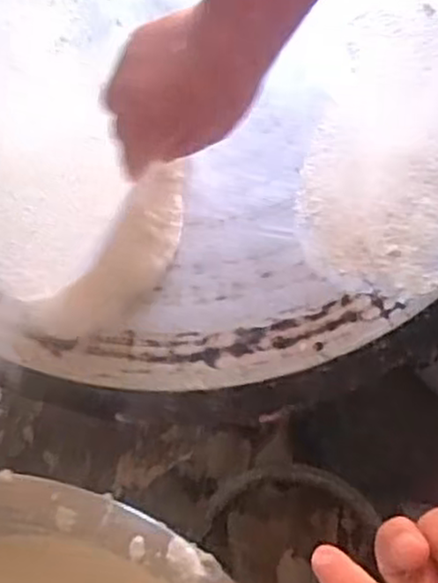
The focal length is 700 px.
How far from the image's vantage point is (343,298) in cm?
50.4

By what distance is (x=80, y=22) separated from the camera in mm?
568

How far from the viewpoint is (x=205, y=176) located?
0.525 m

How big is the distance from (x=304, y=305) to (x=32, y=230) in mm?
210

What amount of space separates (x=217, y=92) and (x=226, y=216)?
15.7 cm

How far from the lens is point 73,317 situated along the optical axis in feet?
1.615

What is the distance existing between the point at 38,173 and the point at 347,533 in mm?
685

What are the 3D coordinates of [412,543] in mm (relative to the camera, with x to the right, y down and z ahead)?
(81, 102, 300)

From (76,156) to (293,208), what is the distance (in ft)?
0.567

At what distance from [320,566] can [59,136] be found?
1.180ft

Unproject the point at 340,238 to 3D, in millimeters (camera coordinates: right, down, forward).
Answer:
(91, -41, 511)

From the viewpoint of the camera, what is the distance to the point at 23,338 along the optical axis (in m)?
0.512

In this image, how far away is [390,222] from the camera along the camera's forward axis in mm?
511

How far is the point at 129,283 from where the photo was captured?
1.633ft

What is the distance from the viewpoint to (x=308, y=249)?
20.08 inches

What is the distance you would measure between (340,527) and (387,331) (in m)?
0.583

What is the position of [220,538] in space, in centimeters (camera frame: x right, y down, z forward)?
(0.6, 32.4, 99.5)

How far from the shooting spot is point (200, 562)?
19.67 inches
